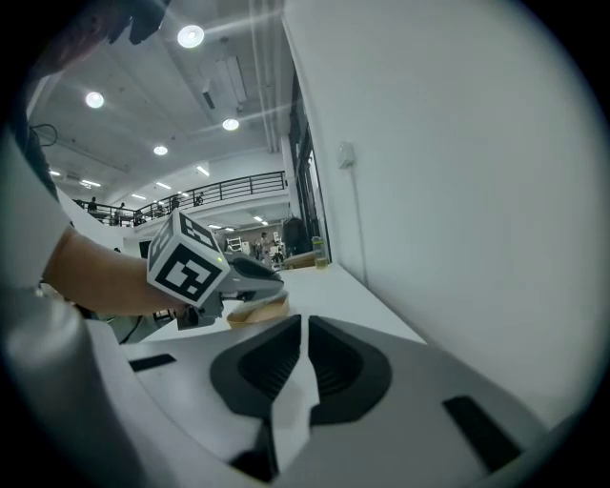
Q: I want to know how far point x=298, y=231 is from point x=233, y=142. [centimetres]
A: 458.9 centimetres.
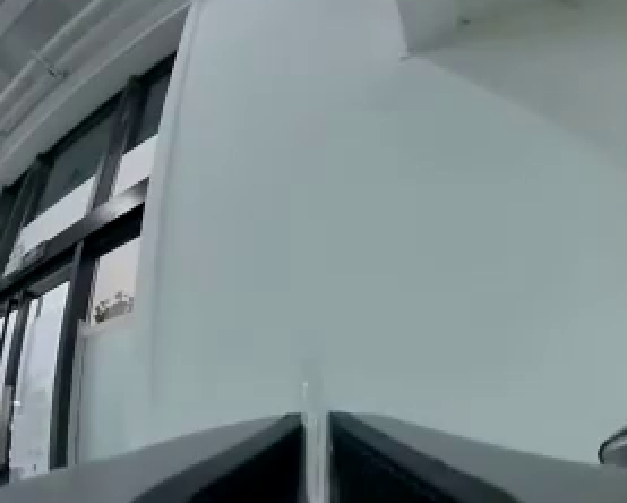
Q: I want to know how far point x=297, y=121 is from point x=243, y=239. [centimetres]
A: 48.9 centimetres.
